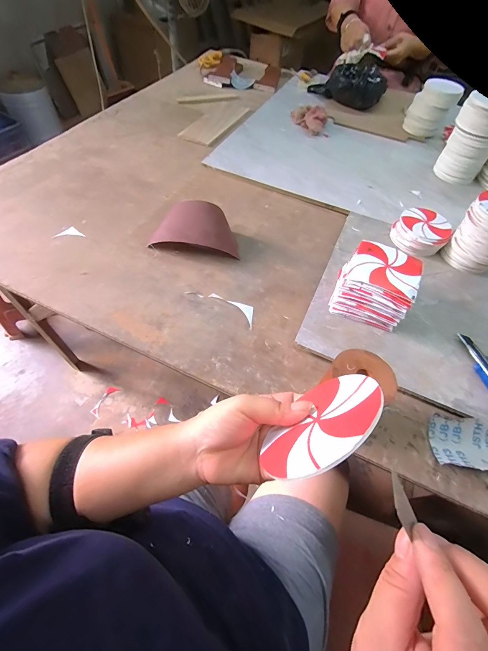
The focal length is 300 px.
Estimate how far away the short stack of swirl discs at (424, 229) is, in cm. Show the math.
Edge pixels: (389, 232), (452, 232)
True size: about 13.2 cm
Size in the image = 452 - 389 = 63 px
Distance from the camera = focal length * true size / size in the image = 300 * 13.2 / 63 = 62.9 cm
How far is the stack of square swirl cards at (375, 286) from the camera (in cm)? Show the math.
Edge pixels: (392, 247), (366, 324)
True size: about 13.6 cm
Size in the image = sqrt((392 - 366)^2 + (324 - 247)^2) = 81 px
Distance from the camera = focal length * true size / size in the image = 300 * 13.6 / 81 = 50.4 cm
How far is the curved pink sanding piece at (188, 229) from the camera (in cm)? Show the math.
Edge pixels: (147, 245), (239, 256)
True size: about 18.1 cm
Size in the image = sqrt((239 - 147)^2 + (256 - 245)^2) = 93 px
Distance from the camera = focal length * true size / size in the image = 300 * 18.1 / 93 = 58.4 cm
